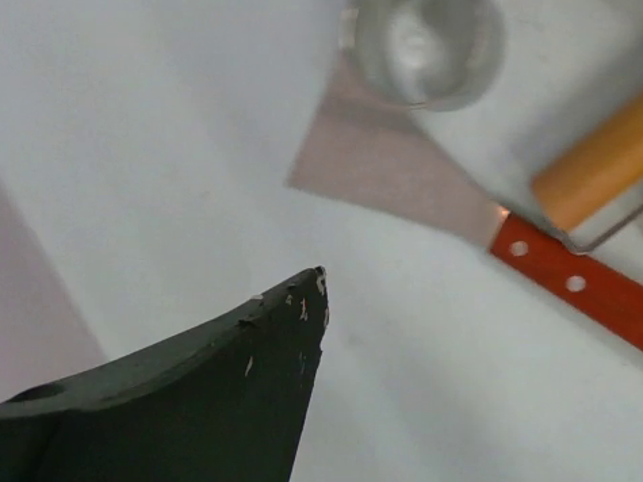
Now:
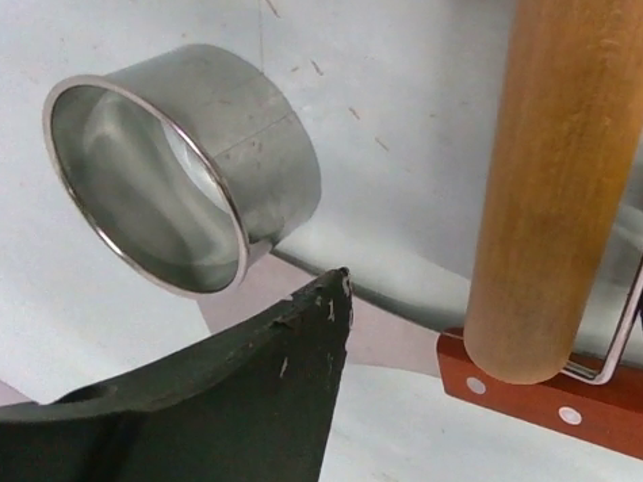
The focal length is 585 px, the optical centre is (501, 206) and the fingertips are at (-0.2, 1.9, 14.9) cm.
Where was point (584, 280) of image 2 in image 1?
[621, 184]
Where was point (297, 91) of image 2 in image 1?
[517, 32]
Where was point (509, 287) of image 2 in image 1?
[575, 165]
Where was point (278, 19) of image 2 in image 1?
out of view
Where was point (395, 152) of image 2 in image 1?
[554, 88]
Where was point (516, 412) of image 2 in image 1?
[537, 275]
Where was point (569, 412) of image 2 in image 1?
[576, 280]
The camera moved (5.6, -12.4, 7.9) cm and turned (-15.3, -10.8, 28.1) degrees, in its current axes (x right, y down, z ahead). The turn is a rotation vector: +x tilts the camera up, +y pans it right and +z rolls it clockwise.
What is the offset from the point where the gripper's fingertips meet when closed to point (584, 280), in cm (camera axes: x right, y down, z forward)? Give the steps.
Same point in image 1: (621, 184)
Lens distortion: small
Without the rotation = (621, 184) rotated by (15.3, 10.8, -28.1) degrees = (681, -69)
Shift in y = -69 - 280 = -349 px
Pixels from centre = -69 - 206 = -275 px
Depth = (focal length * move down - pixels from centre * move ahead) / shift = (585 * (-12.4) - (-275) * 7.9) / (-349) = (-7254 - (-2172.5)) / (-349) = -5081.5 / (-349) = 14.6 cm
Right of the camera = (x - centre x) * depth / focal length = (584 - 501) * 14.6 / 585 = 2.1 cm
Down from the camera = (y - centre y) * depth / focal length = (280 - 206) * 14.6 / 585 = 1.8 cm
From the fingertips = (right, down, depth) - fingertips = (2.1, 1.8, 14.6) - (-0.2, 1.9, 14.9) = (2.3, -0.1, -0.3) cm
Between the fingers? maybe
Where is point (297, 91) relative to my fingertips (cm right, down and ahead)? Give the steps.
Same point in image 1: (517, 32)
Lens distortion: small
Without the rotation = (517, 32) rotated by (15.3, 10.8, -28.1) degrees = (496, -167)
Shift in y = -167 - 91 = -258 px
Pixels from centre = -167 - 206 = -373 px
Depth = (focal length * move down - pixels from centre * move ahead) / shift = (585 * (-12.4) - (-373) * 7.9) / (-258) = (-7254 - (-2946.7)) / (-258) = -4307.3 / (-258) = 16.7 cm
Right of the camera = (x - centre x) * depth / focal length = (297 - 501) * 16.7 / 585 = -5.8 cm
Down from the camera = (y - centre y) * depth / focal length = (91 - 206) * 16.7 / 585 = -3.3 cm
From the fingertips = (right, down, depth) - fingertips = (-5.8, -3.3, 16.7) - (-0.2, 1.9, 14.9) = (-5.6, -5.2, 1.8) cm
Between the fingers? no
